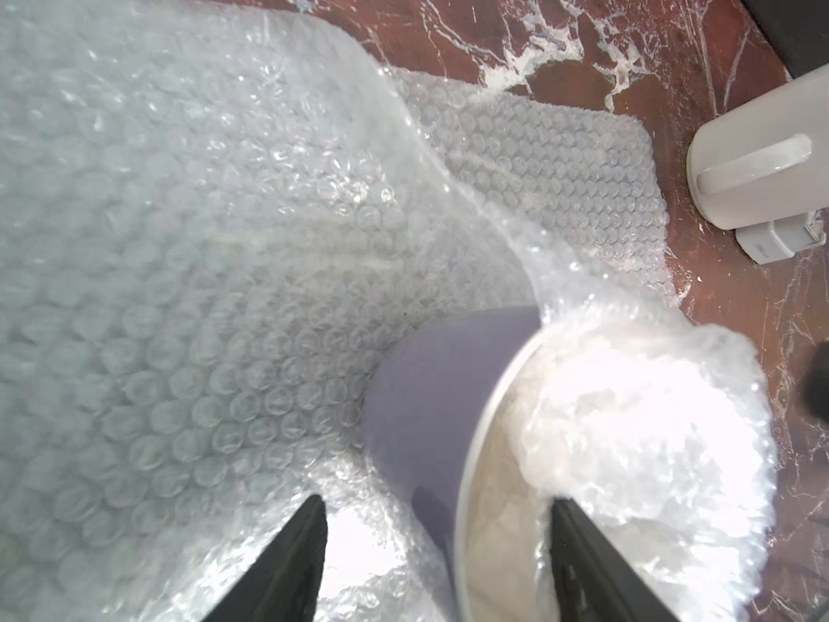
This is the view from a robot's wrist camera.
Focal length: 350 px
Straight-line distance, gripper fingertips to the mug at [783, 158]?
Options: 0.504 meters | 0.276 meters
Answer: 0.276 meters
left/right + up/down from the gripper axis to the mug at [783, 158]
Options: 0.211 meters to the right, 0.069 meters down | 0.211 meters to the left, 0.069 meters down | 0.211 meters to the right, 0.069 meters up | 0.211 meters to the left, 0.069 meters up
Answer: 0.211 meters to the right, 0.069 meters up
